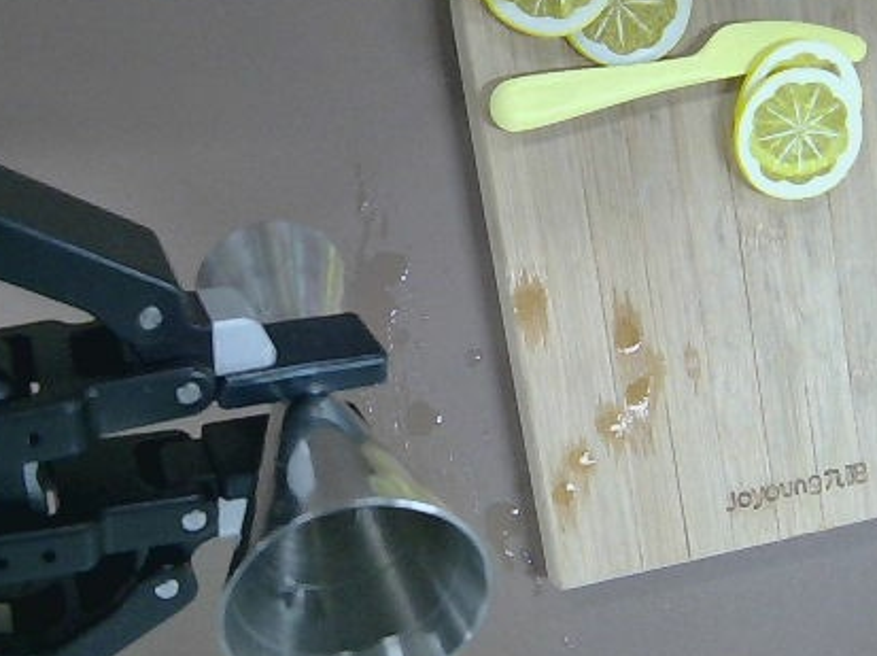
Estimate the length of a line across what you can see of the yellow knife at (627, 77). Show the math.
Actual size ≈ 16.1 cm
Opposite edges: (491, 106), (842, 32)
Size in the image = sqrt((842 - 491)^2 + (106 - 32)^2) = 359 px
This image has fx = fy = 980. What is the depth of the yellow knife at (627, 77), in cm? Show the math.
Depth = focal length * actual size / size in the image = 980 * 16.1 / 359 = 43.9 cm
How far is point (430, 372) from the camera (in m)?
0.45
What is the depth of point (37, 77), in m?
0.41
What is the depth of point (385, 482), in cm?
16.7
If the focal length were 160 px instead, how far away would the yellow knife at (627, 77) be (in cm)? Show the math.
Depth = focal length * actual size / size in the image = 160 * 16.1 / 359 = 7.2 cm
